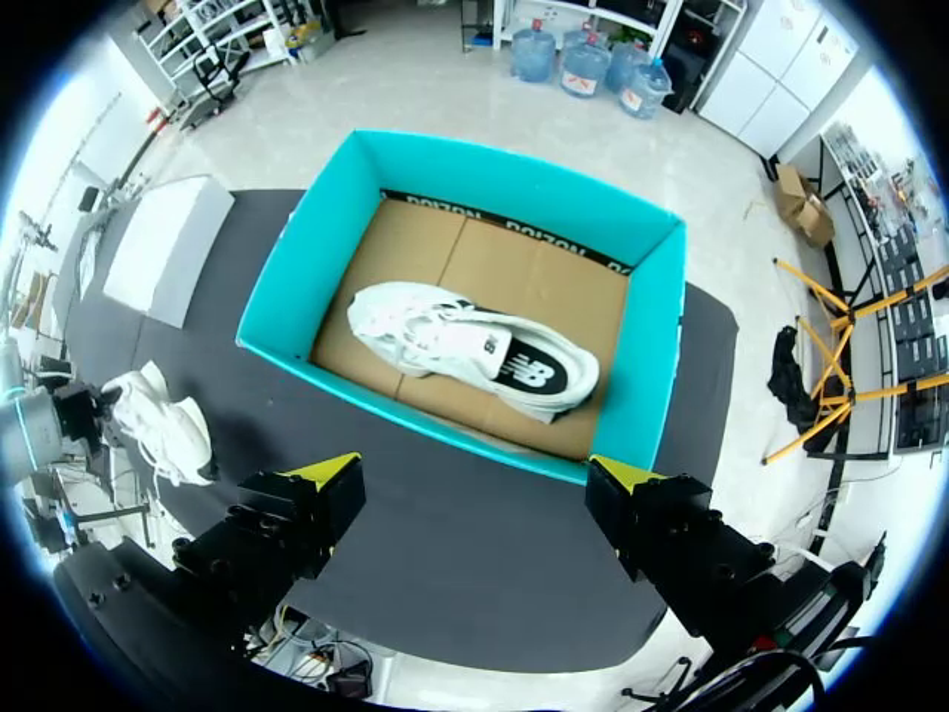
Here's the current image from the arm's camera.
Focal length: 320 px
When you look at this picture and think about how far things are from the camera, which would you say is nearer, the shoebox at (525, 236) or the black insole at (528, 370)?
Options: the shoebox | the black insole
the black insole

